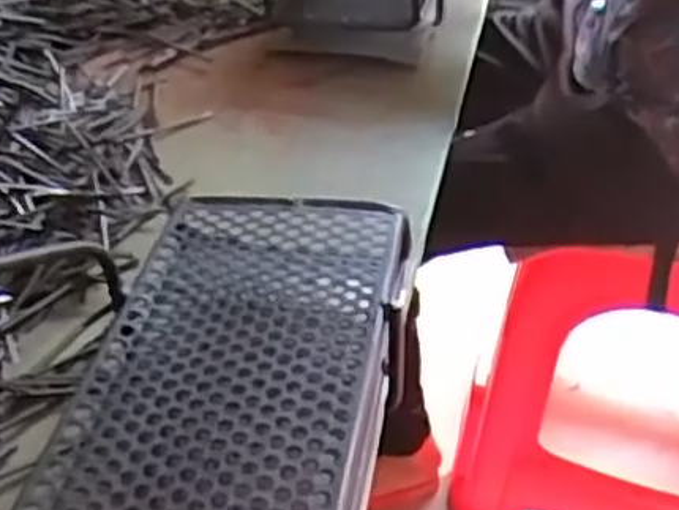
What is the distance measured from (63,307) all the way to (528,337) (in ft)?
1.93

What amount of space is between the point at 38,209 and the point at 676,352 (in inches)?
41.43

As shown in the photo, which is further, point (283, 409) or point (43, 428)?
point (43, 428)

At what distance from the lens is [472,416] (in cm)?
124.4

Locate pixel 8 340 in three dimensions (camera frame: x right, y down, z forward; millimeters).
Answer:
(-206, 53, 604)

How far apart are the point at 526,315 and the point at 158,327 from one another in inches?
24.44

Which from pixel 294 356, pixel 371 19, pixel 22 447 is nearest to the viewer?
pixel 294 356

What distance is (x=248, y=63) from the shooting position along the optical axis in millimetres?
940

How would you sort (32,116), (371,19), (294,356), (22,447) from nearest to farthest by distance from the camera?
(294,356) < (22,447) < (32,116) < (371,19)

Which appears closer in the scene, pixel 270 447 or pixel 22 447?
pixel 270 447

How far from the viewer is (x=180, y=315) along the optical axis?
525 mm

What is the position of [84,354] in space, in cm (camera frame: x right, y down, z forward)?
(-15.9, 6.2, 61.0)

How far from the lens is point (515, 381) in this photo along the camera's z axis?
1138 mm

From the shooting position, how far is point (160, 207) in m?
0.73

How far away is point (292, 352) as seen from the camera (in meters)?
0.49

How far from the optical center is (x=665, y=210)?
0.92 m

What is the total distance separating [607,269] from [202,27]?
474 mm

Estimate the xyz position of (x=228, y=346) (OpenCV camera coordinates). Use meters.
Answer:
(-0.057, 0.046, 0.501)

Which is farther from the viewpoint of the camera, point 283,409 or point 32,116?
point 32,116

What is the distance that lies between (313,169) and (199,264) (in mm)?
273

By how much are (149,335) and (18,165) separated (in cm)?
26.2

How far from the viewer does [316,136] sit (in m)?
0.86

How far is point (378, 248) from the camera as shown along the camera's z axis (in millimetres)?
569
